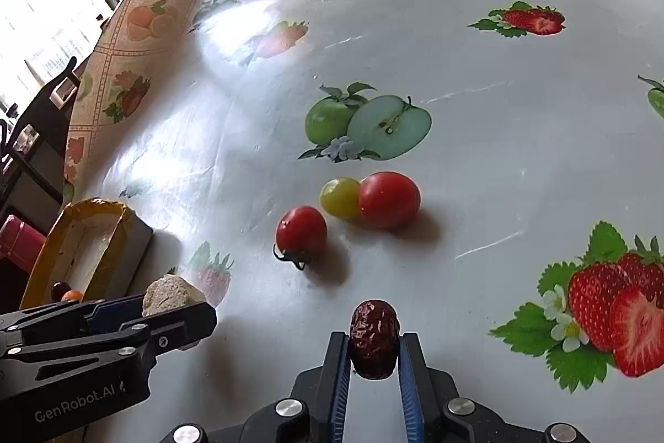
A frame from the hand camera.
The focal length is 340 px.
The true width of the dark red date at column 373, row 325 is 17 millimeters.
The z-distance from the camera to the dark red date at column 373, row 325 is 119 millimeters.
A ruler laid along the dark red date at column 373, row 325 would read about 29 millimeters.
